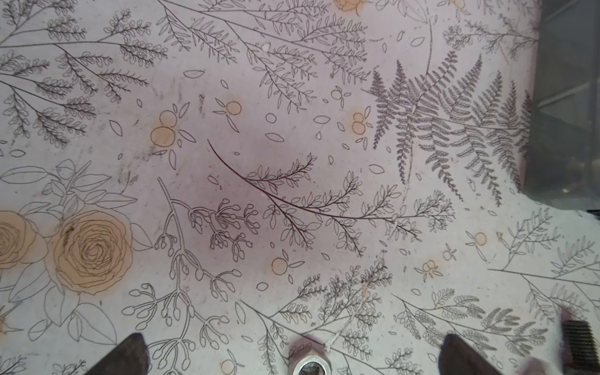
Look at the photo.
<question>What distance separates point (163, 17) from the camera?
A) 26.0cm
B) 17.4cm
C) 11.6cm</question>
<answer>B</answer>
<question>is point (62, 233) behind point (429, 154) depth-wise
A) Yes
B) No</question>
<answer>B</answer>
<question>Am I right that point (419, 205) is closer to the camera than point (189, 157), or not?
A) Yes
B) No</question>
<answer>B</answer>
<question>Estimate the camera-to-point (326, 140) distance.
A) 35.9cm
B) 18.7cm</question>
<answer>B</answer>
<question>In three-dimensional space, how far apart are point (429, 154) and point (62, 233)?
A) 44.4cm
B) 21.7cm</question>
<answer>B</answer>
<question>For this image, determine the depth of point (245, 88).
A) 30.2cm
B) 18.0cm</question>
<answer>B</answer>
